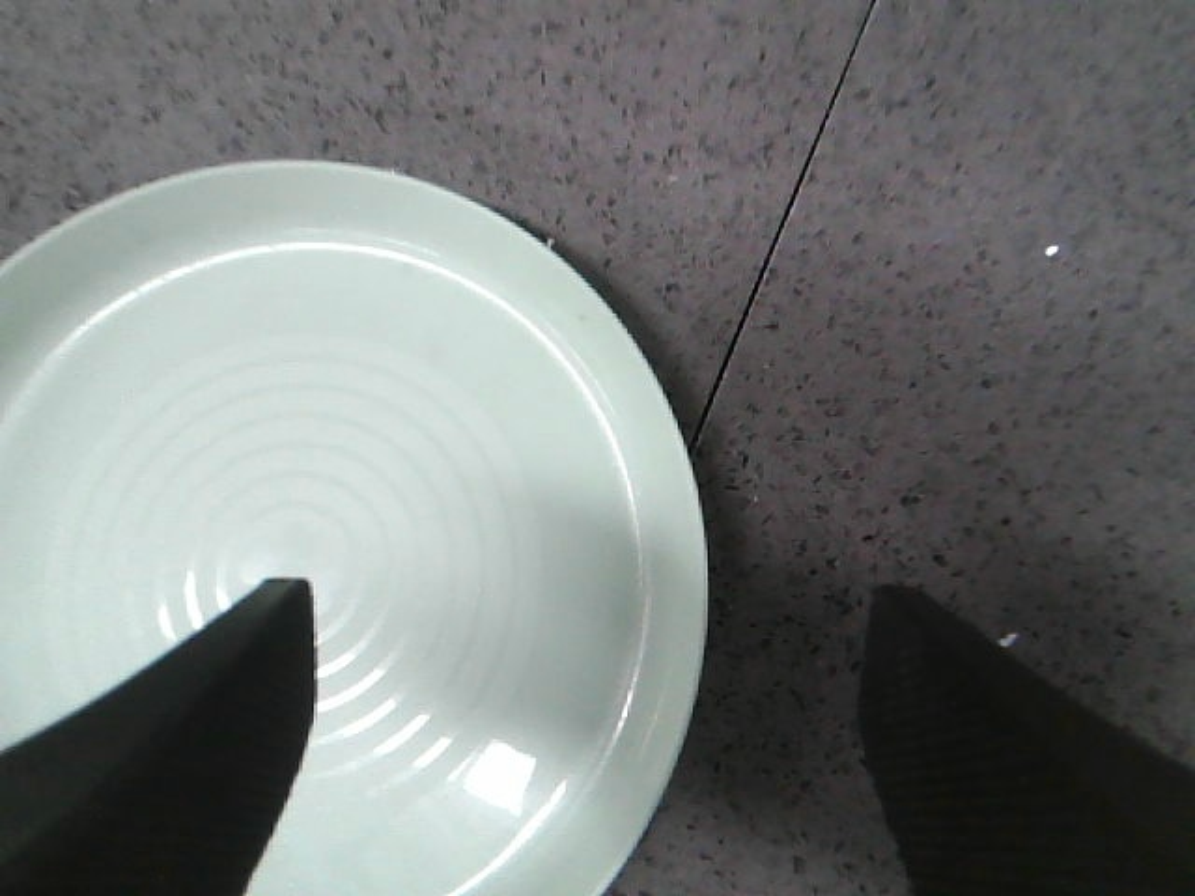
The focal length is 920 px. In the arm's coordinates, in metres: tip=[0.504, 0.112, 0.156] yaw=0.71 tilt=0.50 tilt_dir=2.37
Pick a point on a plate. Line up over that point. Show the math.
Plate: at (322, 372)
Where the gripper would land: (607, 602)
Gap right in the image ≈ -0.071 m
Gap up in the image ≈ 0.054 m
Image right, in the arm's axes = (cos(yaw), sin(yaw)) = (cos(0.71), sin(0.71)) = (0.758, 0.652)
Image up, in the arm's axes = (-sin(yaw), cos(yaw)) = (-0.652, 0.758)
Move = gap right × image right + gap up × image up = -0.071 × (0.758, 0.652) + 0.054 × (-0.652, 0.758) = (-0.089, -0.005) m
Goal = tip + move = (0.504, 0.112) + (-0.089, -0.005) = (0.415, 0.107) m
Length of the move = √((-0.089)² + (-0.005)²) = 0.089 m
Already lined up (within 0.02 m)? 0.089 ≥ 0.02, so no
